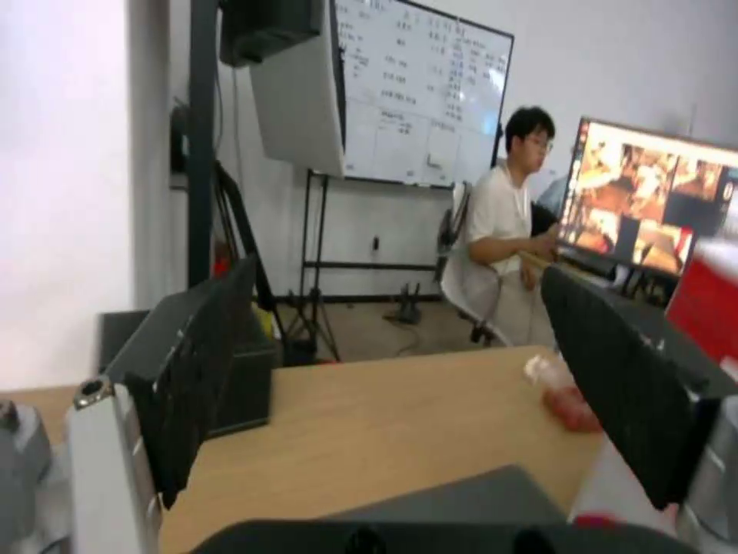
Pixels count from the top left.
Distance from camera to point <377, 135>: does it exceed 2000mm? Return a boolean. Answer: True
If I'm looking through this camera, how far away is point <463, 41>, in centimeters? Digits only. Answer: 286.9
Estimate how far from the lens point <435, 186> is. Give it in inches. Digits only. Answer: 121.7
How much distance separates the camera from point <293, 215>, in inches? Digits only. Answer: 115.6
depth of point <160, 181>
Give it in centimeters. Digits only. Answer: 70.2
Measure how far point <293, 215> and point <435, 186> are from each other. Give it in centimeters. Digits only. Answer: 117.2
